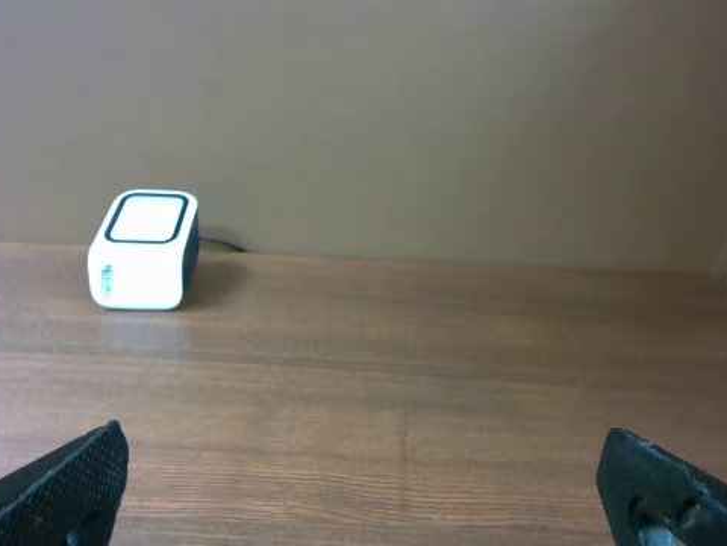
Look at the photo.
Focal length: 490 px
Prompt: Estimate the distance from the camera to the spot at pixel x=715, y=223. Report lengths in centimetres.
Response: 63.8 centimeters

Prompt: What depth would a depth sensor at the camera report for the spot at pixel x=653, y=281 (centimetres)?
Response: 63.0 centimeters

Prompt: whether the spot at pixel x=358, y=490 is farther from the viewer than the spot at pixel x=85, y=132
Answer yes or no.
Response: no

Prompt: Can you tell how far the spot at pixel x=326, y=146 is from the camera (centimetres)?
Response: 58.1 centimeters

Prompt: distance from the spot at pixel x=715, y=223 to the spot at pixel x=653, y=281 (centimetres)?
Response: 11.6 centimeters

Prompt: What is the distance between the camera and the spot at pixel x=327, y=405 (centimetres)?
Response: 37.8 centimeters

